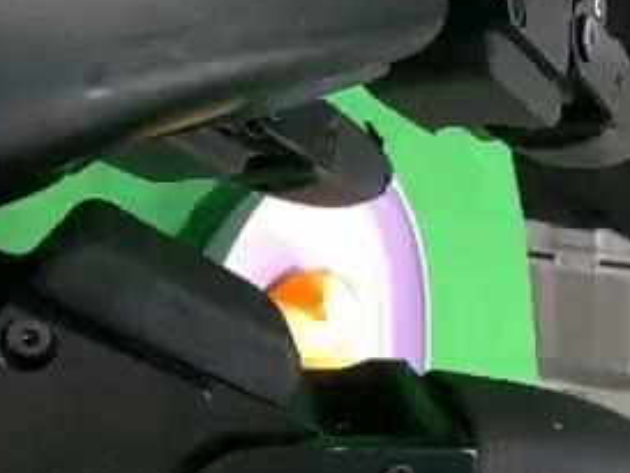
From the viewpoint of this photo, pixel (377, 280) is 40.8 cm away.
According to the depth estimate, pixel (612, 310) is 146.3 cm from the camera.
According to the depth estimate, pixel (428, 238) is 48.8 cm from the camera.
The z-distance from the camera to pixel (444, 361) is 52.8 cm.
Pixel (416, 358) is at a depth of 43.0 cm.
